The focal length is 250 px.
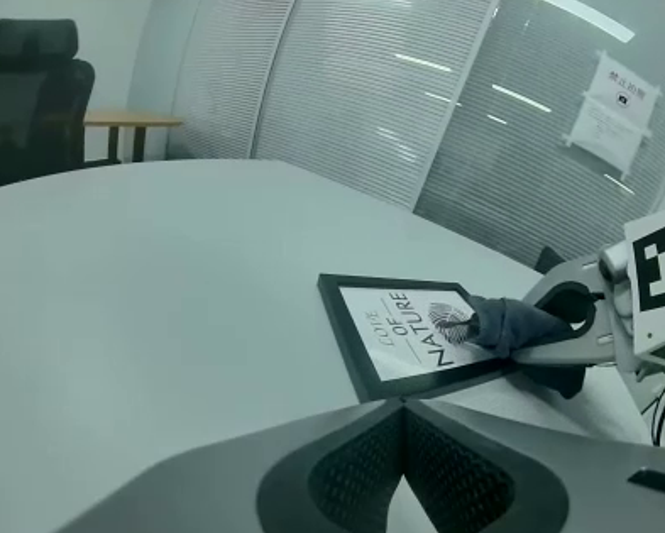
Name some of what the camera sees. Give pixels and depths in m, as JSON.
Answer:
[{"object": "cloth", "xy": [518, 325], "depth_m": 0.176}]

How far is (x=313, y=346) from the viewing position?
193 millimetres

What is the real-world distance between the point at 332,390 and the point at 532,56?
1504mm

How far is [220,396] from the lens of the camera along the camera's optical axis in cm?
14.1

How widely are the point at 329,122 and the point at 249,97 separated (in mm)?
704

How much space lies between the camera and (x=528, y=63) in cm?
77.6

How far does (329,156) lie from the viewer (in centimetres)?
143.6

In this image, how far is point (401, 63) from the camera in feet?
3.552

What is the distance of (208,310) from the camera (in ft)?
0.662

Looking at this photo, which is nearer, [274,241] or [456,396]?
[456,396]

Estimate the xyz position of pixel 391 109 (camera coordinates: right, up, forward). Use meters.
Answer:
(0.266, 0.811, 1.177)

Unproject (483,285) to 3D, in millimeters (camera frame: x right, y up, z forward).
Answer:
(251, -31, 379)

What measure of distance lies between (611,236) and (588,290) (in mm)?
1287

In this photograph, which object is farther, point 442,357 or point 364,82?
point 364,82

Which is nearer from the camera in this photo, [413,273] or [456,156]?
[413,273]

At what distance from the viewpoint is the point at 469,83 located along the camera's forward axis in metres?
0.952

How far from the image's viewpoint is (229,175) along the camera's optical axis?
2.000 feet

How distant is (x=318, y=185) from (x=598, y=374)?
767 mm
